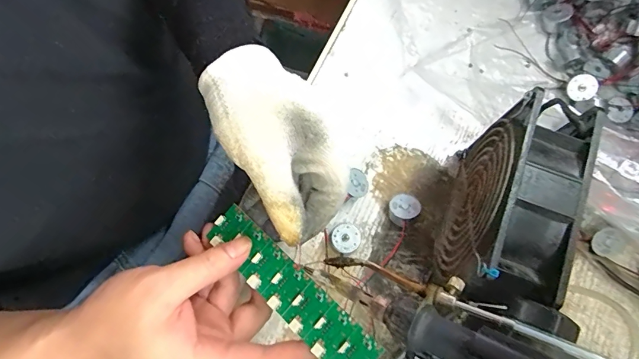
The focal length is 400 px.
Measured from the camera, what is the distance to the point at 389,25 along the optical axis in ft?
1.213

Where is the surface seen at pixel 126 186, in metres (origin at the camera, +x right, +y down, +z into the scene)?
(-0.177, 0.006, 0.364)

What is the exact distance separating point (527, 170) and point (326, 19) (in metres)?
0.499

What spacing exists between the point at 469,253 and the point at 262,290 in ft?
0.457

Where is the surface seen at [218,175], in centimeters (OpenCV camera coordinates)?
(-11.2, -0.5, 44.0)

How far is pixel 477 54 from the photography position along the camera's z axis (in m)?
0.363

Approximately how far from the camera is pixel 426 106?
352mm

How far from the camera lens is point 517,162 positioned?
21.6cm

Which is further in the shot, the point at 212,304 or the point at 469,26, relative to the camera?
the point at 469,26

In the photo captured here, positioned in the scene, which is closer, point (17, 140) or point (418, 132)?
point (17, 140)

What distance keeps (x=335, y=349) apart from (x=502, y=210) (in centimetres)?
12.6

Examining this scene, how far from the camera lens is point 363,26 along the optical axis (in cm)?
36.9

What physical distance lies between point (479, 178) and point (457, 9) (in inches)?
7.74

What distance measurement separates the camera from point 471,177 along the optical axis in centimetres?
28.2

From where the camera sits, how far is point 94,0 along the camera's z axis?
0.275 meters

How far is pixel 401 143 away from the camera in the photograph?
34.4 cm

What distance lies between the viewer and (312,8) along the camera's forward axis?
63.2 centimetres

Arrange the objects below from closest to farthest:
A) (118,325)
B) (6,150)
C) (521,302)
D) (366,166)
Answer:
(521,302), (118,325), (6,150), (366,166)

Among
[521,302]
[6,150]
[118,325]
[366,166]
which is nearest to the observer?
[521,302]

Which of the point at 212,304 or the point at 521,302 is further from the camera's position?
the point at 212,304

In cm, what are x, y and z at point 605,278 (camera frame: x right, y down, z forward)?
(22.8, 7.9, 31.5)

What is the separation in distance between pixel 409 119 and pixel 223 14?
0.175m

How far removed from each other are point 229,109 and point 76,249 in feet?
0.734
